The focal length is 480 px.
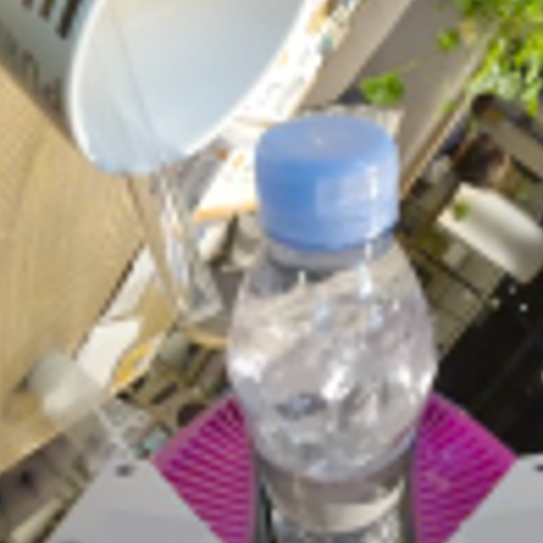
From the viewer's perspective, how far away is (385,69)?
1.346 m

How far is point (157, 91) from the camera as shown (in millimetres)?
147

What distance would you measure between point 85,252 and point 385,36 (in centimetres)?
125.5

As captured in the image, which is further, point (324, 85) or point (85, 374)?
point (324, 85)

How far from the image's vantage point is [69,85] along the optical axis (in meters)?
0.084

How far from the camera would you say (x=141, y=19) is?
14.2 cm

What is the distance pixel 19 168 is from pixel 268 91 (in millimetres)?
293

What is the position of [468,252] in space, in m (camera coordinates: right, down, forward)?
(2.536, -0.209, 5.929)

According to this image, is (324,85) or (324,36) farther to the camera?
(324,85)

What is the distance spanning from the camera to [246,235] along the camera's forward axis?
1330 millimetres

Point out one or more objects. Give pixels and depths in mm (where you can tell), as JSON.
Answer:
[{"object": "capped water bottle", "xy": [335, 362]}, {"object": "tilted paper cup", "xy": [168, 2], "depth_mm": 140}]

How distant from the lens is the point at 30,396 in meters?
0.469

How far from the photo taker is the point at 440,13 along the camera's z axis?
1257 millimetres

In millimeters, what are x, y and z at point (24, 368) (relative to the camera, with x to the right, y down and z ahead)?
(-242, 101, 421)

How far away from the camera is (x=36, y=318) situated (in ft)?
1.275

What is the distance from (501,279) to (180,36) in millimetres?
6272

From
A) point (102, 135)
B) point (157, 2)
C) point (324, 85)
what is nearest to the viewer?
point (102, 135)

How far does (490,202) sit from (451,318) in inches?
76.44
